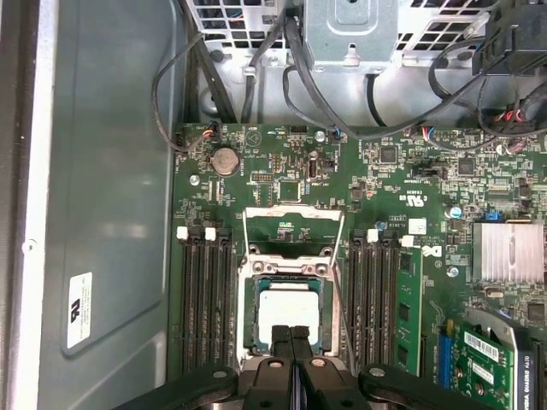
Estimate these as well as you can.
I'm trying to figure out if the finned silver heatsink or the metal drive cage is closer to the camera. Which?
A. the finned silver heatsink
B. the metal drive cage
B.
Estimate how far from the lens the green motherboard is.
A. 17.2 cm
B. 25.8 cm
B.
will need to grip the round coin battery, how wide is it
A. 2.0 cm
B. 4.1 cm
A.
